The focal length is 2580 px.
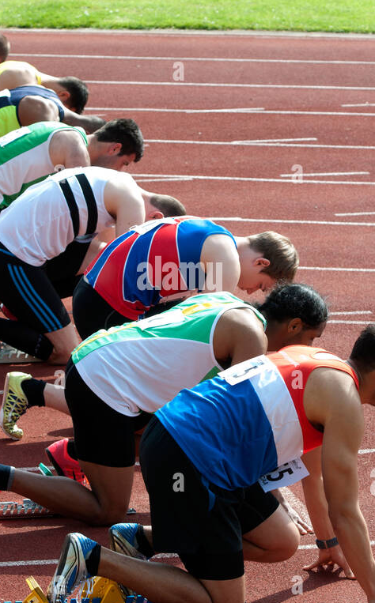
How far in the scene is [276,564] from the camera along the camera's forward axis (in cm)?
1190

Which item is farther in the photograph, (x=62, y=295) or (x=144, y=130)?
(x=144, y=130)

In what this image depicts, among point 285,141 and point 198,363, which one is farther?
point 285,141

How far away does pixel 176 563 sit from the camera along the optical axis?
38.6 ft

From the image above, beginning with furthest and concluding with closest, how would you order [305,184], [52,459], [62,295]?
1. [305,184]
2. [62,295]
3. [52,459]

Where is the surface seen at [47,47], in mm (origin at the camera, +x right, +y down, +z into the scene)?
(-1910, -3484, 35325)

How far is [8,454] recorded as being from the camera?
45.9ft

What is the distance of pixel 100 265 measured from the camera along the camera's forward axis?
44.3 feet

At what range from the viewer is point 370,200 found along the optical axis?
2435cm

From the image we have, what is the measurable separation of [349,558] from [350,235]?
12399 mm

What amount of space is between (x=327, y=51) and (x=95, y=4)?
5546 mm

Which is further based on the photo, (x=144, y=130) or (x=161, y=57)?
(x=161, y=57)

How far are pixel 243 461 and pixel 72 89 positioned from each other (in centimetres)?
961

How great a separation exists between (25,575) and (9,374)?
8.93 ft

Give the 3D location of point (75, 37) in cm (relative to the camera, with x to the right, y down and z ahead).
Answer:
(-159, -375, 3667)

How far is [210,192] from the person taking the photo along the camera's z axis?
24725 mm

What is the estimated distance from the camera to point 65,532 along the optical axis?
1231 centimetres

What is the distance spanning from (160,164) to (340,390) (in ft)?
55.4

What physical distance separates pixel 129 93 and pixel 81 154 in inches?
623

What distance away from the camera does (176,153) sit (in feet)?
89.5

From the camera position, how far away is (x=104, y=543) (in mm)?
11853

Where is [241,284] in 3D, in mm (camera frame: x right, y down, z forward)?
(272, -83, 12955)

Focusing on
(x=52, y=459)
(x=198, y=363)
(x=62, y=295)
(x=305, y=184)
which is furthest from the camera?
(x=305, y=184)
